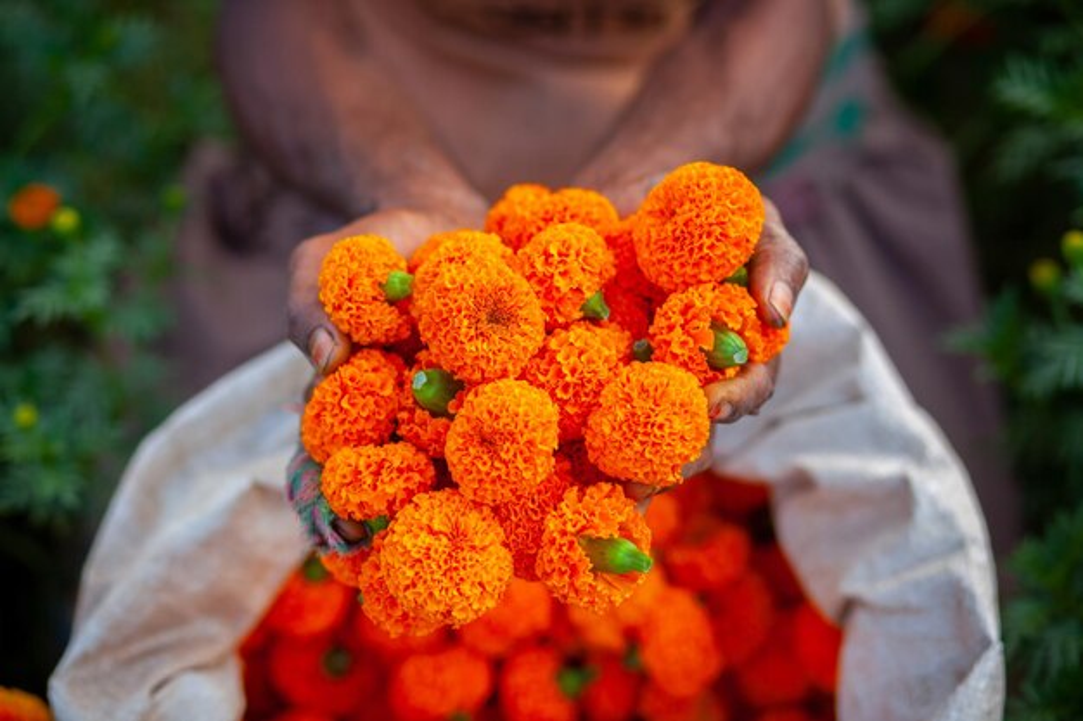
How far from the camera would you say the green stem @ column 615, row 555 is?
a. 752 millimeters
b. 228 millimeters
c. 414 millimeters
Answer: a
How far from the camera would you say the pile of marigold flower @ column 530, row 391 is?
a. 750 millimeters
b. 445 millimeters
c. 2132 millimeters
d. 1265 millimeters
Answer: a
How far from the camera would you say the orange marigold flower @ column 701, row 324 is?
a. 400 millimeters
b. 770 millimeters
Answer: b
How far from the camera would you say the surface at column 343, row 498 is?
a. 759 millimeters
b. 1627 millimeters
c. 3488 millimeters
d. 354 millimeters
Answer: a
